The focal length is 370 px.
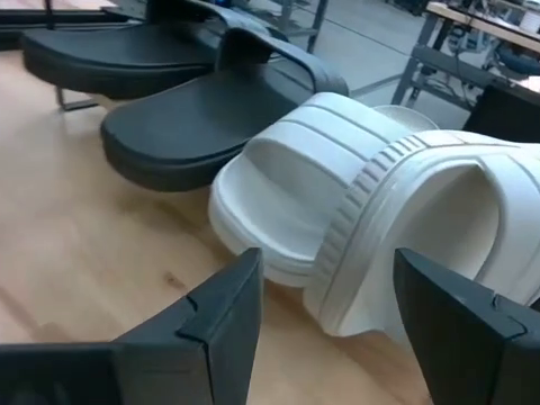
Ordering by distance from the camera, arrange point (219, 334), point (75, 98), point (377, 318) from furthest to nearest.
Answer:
1. point (75, 98)
2. point (377, 318)
3. point (219, 334)

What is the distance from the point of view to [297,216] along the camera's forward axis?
21.4 centimetres

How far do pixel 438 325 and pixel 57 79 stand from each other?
31.2cm

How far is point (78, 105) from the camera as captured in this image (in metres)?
0.382

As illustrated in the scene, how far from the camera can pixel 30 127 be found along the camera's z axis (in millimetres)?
337

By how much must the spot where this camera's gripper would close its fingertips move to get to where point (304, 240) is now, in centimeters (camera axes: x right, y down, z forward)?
(-0.2, 0.2, 8.7)

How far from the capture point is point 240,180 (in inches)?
8.76

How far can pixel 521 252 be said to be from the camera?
135 mm

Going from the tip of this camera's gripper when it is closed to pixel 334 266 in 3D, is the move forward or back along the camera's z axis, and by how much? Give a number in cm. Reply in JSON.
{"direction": "forward", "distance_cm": 3.4}

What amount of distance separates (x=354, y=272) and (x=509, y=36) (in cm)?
292.6

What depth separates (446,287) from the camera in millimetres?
75

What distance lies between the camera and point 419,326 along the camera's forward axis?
0.283 feet

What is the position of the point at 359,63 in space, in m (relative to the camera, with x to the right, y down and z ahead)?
(0.936, -1.448, 3.733)

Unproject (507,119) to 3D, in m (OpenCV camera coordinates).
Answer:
(1.494, -0.519, 2.159)

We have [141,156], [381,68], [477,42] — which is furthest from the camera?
[381,68]

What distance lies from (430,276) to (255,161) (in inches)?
6.56

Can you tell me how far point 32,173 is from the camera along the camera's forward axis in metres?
0.291

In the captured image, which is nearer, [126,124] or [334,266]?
[334,266]

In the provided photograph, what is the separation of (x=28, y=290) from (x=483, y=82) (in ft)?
9.668

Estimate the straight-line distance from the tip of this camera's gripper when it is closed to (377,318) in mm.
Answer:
72

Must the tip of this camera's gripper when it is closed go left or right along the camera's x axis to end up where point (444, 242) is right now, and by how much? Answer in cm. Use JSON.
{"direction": "right", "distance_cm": 5.5}

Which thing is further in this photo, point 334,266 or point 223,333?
point 334,266

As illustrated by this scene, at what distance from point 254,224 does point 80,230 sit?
137mm

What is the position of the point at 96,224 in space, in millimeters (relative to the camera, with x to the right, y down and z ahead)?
(-120, 15, 265)

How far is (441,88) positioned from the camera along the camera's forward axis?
2.870 metres

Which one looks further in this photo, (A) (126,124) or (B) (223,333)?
(A) (126,124)

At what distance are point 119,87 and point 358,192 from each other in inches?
9.49
